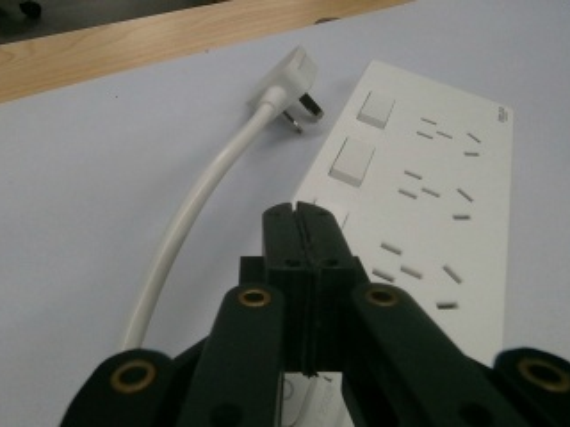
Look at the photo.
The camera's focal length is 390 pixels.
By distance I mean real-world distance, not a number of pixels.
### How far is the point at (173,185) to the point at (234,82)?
Around 9.1 cm, point to point.

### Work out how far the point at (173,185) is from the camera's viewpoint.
The depth is 17.9 cm.

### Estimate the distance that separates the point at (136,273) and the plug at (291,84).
Roughly 11.4 cm.

